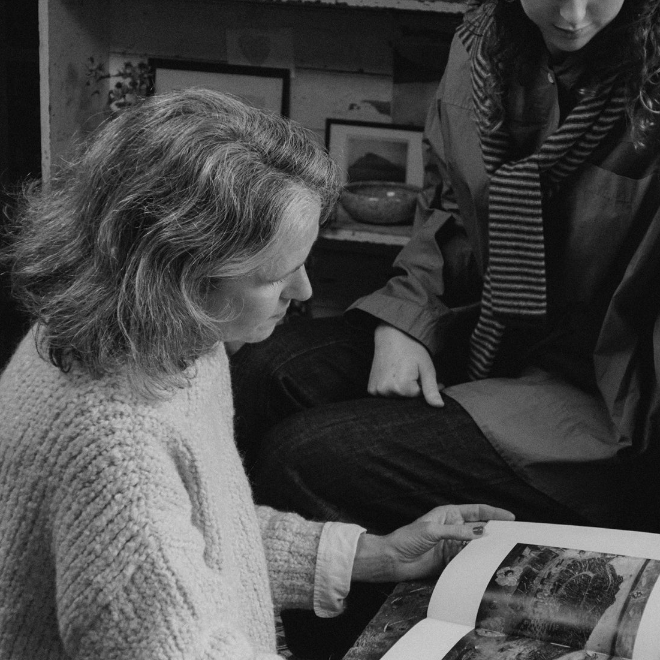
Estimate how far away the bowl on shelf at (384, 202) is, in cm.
257.8
